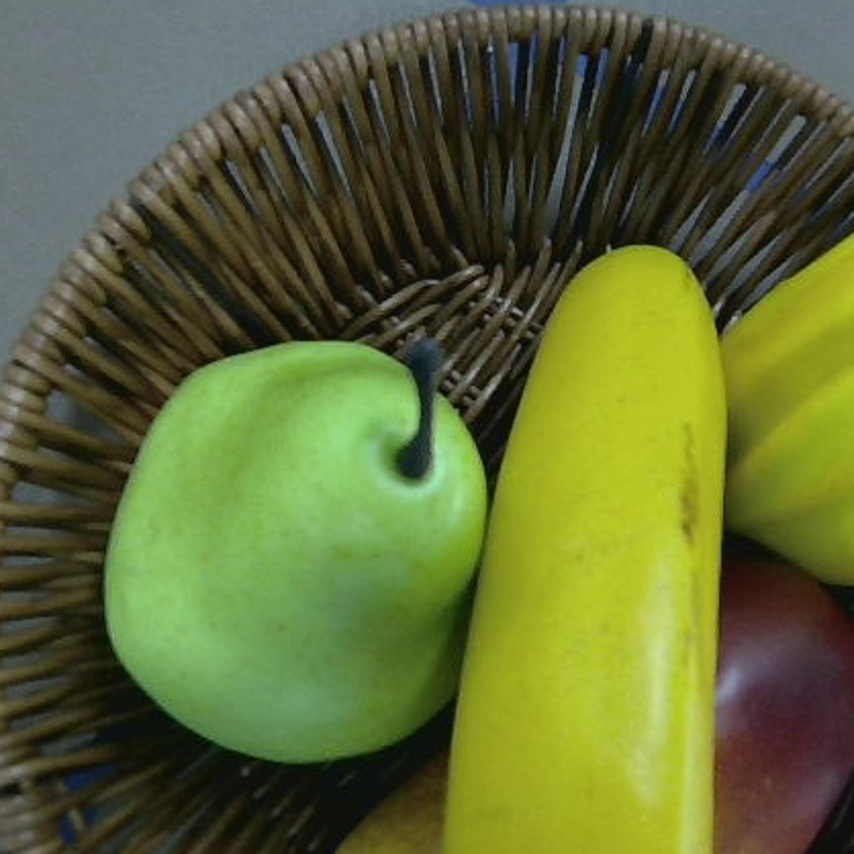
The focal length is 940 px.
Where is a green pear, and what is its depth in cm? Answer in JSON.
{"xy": [293, 550], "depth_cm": 13.4}
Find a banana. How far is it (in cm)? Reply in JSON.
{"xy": [579, 814], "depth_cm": 11.4}
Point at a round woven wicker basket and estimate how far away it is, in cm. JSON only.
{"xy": [421, 180], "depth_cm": 20.0}
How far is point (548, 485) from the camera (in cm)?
13.7
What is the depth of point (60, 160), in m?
0.204
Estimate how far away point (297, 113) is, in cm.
17.8
